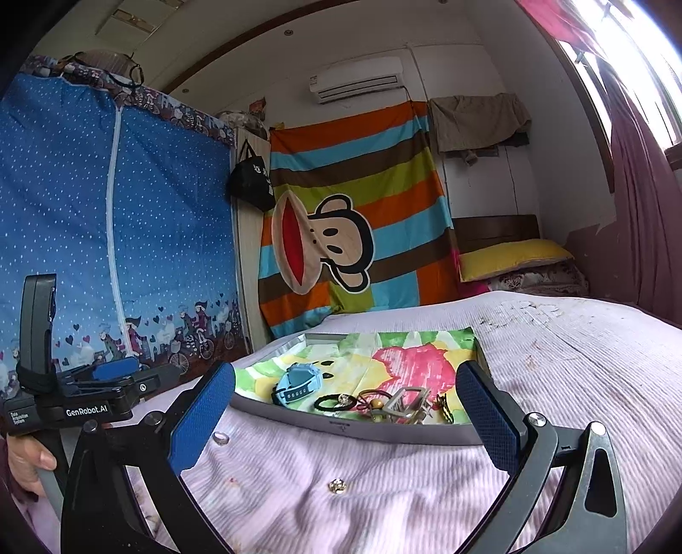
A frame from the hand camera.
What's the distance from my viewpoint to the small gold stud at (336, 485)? 19.4 centimeters
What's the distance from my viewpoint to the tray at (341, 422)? 25.1 centimeters
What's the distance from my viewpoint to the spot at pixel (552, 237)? 129.9 centimeters
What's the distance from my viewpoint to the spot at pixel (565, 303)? 41.6 centimeters
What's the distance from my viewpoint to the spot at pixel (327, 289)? 149.5 centimeters
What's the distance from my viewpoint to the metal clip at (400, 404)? 27.7 centimeters
